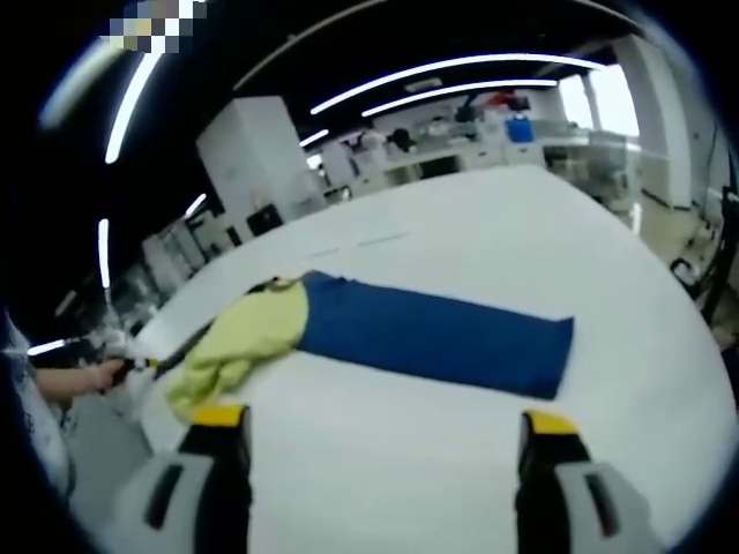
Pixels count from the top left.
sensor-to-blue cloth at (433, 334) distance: 0.241 m
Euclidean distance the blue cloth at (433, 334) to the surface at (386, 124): 6.590 m
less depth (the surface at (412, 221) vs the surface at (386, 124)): the surface at (412, 221)
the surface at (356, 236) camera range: 0.609 m
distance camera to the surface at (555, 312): 0.201 m
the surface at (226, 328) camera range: 0.396 m
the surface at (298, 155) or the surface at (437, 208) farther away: the surface at (298, 155)
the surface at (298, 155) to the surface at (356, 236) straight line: 3.006 m
